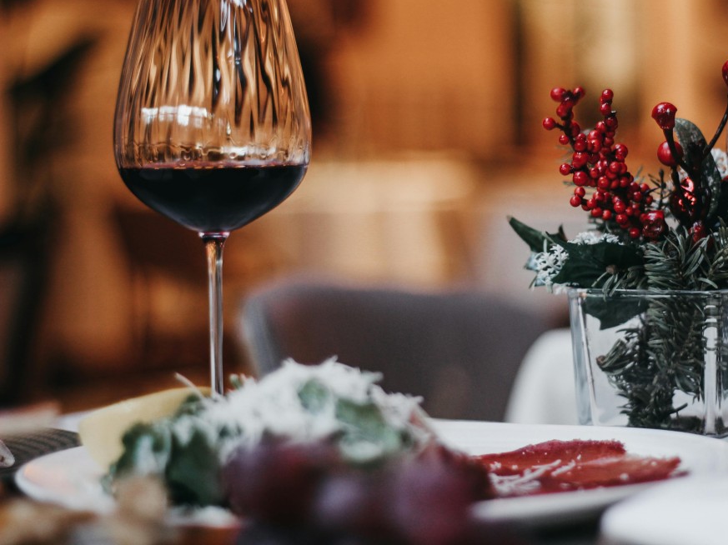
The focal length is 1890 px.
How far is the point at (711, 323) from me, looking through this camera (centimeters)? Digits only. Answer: 90.5
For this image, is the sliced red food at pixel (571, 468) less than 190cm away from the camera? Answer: Yep
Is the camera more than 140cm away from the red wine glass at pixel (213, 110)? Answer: Nope
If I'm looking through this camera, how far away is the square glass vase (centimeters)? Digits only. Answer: 90.8
